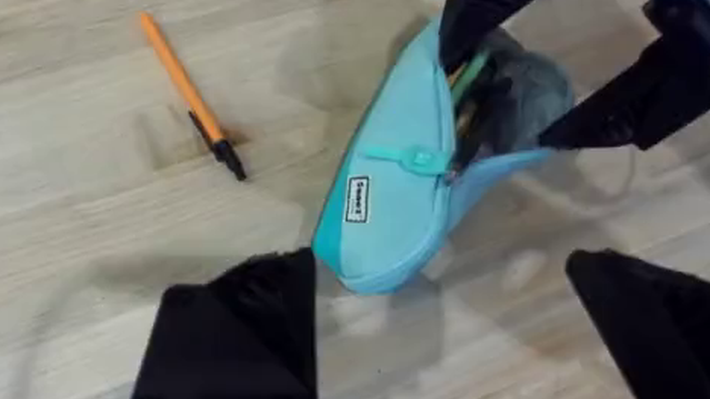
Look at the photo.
From where the picture was taken, the point at (40, 260) is about 366 millimetres away.
The depth of the point at (496, 6) is 320 millimetres.
Measured from the camera, the point at (88, 191) is 382 millimetres away.
Of the point at (32, 143) and the point at (628, 47), the more remote from the camera is the point at (628, 47).
Between the point at (47, 285) and the point at (88, 191), the distance is 71 millimetres.
The vector from the point at (40, 260) to the point at (205, 166) has a length of 131 millimetres.
The distance from the point at (628, 47) to the point at (32, 143) is 509 millimetres.
